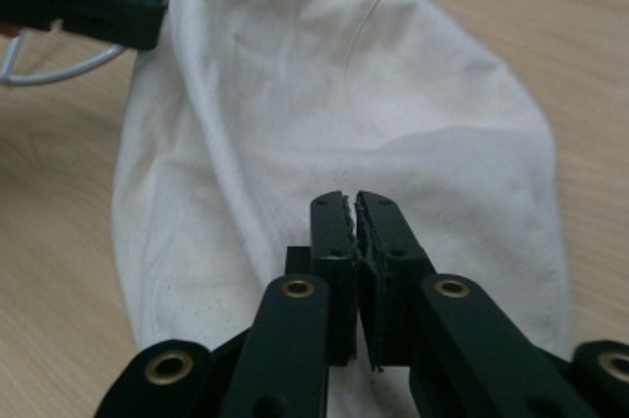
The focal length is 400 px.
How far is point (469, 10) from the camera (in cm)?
26.4
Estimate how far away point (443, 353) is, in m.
0.059
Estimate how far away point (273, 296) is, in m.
0.069
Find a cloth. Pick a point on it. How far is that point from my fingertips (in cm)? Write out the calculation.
Where the fingertips would meet: pixel (346, 229), depth ≈ 11.2 cm
Cloth: pixel (317, 88), depth ≈ 20.1 cm
Forward = object depth − fingertip depth = 20.1 − 11.2 = 8.9 cm
Right of the fingertips ≈ -0.8 cm
Down from the fingertips ≈ -6.5 cm
Total distance = √(forward² + right² + down²) = √(8.9² + (-0.8)² + (-6.5)²) = 11.0 cm
